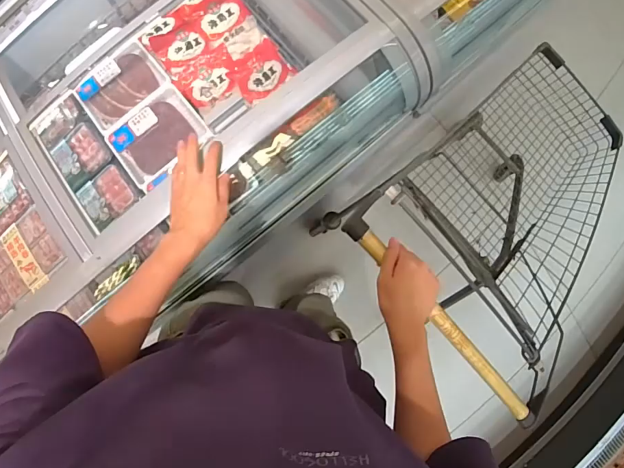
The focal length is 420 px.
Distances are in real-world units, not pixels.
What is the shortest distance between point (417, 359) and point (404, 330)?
0.153 feet

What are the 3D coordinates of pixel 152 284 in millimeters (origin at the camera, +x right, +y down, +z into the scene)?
(-191, 64, 480)

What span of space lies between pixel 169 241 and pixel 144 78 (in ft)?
2.045

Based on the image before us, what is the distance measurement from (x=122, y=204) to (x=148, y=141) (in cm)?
16.6

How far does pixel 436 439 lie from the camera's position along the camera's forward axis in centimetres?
49.2

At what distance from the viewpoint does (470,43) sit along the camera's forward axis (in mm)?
831

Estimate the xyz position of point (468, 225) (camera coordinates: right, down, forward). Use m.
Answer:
(0.458, -0.018, 1.168)

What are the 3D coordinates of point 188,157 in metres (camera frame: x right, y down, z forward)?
(-0.185, -0.115, 0.604)

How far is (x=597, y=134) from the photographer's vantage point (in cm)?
99.5

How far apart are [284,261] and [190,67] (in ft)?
2.507

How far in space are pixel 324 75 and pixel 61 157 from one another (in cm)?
69.7

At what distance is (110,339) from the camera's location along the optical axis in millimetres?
424

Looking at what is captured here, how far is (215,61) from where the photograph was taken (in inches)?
39.78

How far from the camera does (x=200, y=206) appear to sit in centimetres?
56.6

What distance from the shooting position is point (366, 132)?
902mm

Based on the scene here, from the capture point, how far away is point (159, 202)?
70.4cm

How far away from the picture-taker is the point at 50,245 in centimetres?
92.0

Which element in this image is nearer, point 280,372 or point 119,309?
point 280,372

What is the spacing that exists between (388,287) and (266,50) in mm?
762
